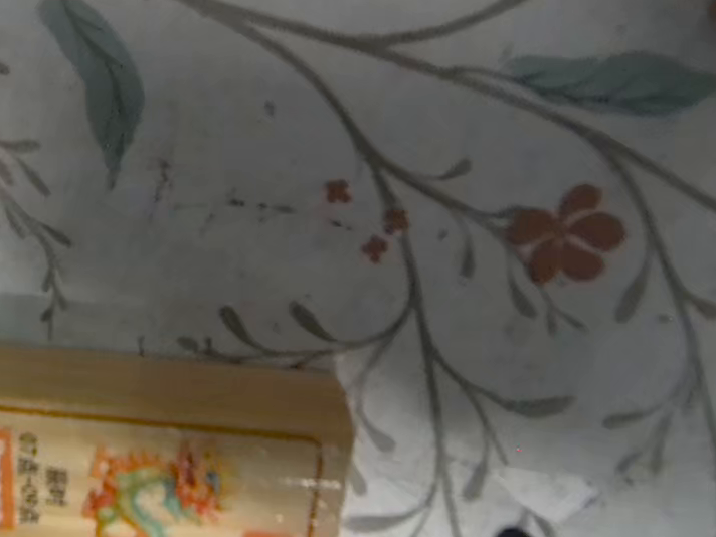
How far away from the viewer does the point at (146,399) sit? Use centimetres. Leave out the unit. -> 10.0
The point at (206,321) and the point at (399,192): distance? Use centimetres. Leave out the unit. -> 3.6
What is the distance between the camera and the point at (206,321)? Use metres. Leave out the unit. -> 0.109
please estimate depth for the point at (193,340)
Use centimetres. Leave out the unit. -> 11.0
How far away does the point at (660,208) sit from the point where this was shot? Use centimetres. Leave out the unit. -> 11.4
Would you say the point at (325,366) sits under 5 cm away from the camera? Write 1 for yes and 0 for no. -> 0
